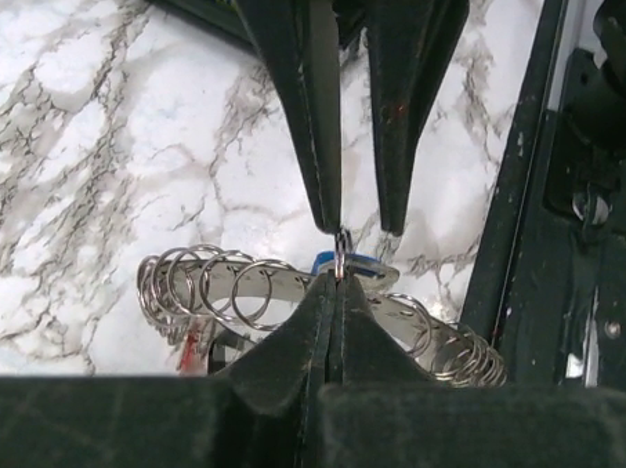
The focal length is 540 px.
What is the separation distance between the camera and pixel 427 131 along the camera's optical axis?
16.94 inches

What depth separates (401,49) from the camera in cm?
11.9

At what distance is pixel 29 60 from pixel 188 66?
0.114 m

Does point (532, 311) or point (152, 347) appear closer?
point (152, 347)

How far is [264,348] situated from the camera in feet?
0.313

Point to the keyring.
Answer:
[227, 291]

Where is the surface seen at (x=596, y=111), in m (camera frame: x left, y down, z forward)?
(-0.228, -0.099, 0.413)

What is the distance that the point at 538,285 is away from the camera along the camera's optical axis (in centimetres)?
37.5

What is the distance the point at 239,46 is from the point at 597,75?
11.46 inches

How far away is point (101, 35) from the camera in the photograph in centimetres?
43.8

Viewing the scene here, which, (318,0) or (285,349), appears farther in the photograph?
(318,0)

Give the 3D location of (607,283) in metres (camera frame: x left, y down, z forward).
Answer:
(-0.214, 0.036, 0.376)

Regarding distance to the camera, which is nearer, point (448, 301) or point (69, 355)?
point (69, 355)

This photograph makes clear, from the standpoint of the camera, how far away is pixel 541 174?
423 mm

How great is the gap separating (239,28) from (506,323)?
11.74 inches

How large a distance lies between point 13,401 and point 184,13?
46.1 cm

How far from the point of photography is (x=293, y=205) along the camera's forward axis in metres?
0.382

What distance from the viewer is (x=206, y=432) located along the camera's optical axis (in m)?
0.038
